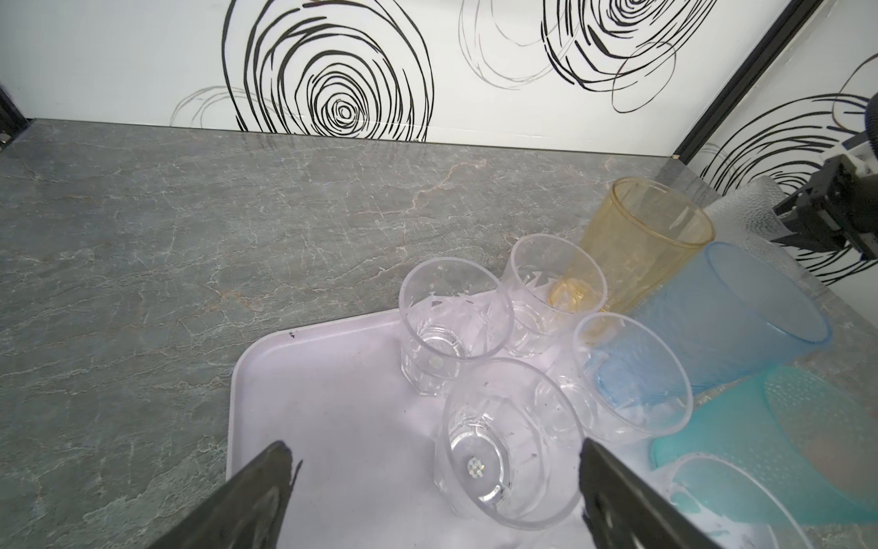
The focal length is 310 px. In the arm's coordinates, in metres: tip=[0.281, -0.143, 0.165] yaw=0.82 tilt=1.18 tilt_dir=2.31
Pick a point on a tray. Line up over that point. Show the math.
Tray: pixel (324, 395)
Going straight down, the gripper lands at: (389, 516)
Error right in the image ~ -0.059 m
Error up in the image ~ 0.075 m
Image right, in the arm's axes = (cos(yaw), sin(yaw)) = (cos(0.82), sin(0.82)) = (0.682, 0.731)
Image up, in the arm's axes = (-sin(yaw), cos(yaw)) = (-0.731, 0.682)
Move = error right * image right + error up * image up = -0.059 * (0.682, 0.731) + 0.075 * (-0.731, 0.682) = (-0.095, 0.008) m
New position = tip + move = (0.281, -0.143) + (-0.095, 0.008) = (0.186, -0.135) m
Distance to move = sqrt((-0.095)**2 + 0.008**2) = 0.095 m
Lined up to begin with (within 0.02 m)? 0.095 >= 0.02, so no
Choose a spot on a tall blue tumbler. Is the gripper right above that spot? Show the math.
Tall blue tumbler: pixel (733, 317)
Going straight down, the gripper lands at: (389, 516)
Error right in the image ~ 0.189 m
Error up in the image ~ 0.082 m
Image right, in the arm's axes = (cos(yaw), sin(yaw)) = (cos(0.82), sin(0.82)) = (0.682, 0.731)
Image up, in the arm's axes = (-sin(yaw), cos(yaw)) = (-0.731, 0.682)
Move = error right * image right + error up * image up = 0.189 * (0.682, 0.731) + 0.082 * (-0.731, 0.682) = (0.069, 0.194) m
New position = tip + move = (0.281, -0.143) + (0.069, 0.194) = (0.350, 0.051) m
Distance to move = sqrt(0.069**2 + 0.194**2) = 0.206 m
Lined up (within 0.02 m)? 0.206 >= 0.02, so no
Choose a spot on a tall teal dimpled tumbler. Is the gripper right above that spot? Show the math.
Tall teal dimpled tumbler: pixel (784, 426)
Going straight down, the gripper lands at: (389, 516)
Error right in the image ~ 0.211 m
Error up in the image ~ 0.030 m
Image right, in the arm's axes = (cos(yaw), sin(yaw)) = (cos(0.82), sin(0.82)) = (0.682, 0.731)
Image up, in the arm's axes = (-sin(yaw), cos(yaw)) = (-0.731, 0.682)
Move = error right * image right + error up * image up = 0.211 * (0.682, 0.731) + 0.030 * (-0.731, 0.682) = (0.122, 0.175) m
New position = tip + move = (0.281, -0.143) + (0.122, 0.175) = (0.403, 0.032) m
Distance to move = sqrt(0.122**2 + 0.175**2) = 0.213 m
Lined up (within 0.02 m)? 0.213 >= 0.02, so no
